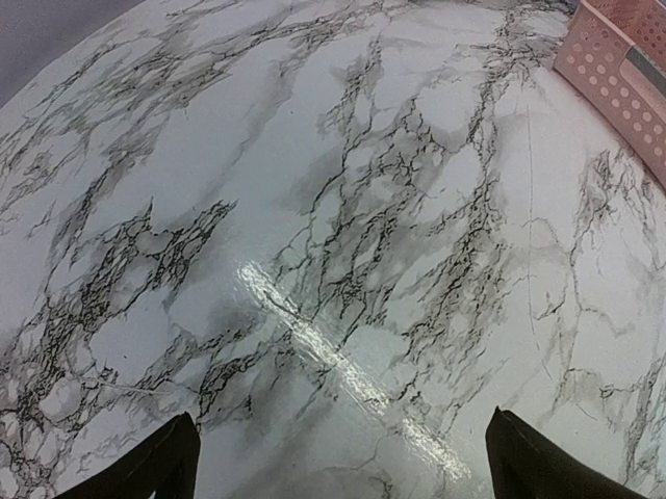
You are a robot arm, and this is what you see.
Operator: Pick the nearer of point column 520, row 287 and point column 469, row 94.
Robot: point column 520, row 287
Operator: how far away is point column 155, row 376 from the camera in this shot
No need to be exact.
Robot: 6 in
Operator: How far into the scene is point column 396, row 252, counting from the camera? No need to be exact.
Robot: 8 in
